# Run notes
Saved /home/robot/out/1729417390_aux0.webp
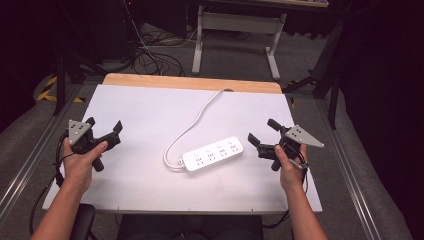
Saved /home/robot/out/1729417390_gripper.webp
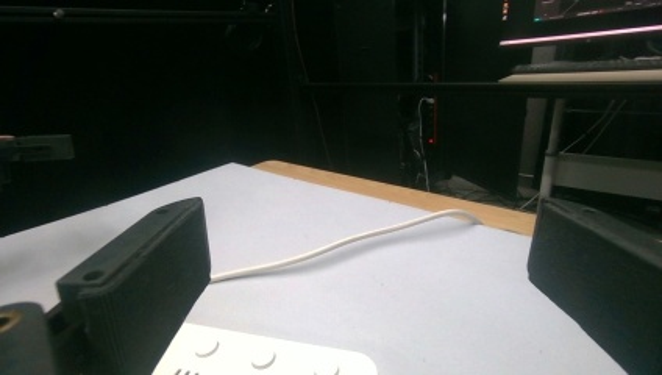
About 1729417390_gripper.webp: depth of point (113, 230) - 48 cm.
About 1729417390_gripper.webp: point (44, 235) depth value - 48 cm.
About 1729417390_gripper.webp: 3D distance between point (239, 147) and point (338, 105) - 62 cm.
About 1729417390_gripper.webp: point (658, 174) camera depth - 132 cm.
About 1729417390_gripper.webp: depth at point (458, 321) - 27 cm.
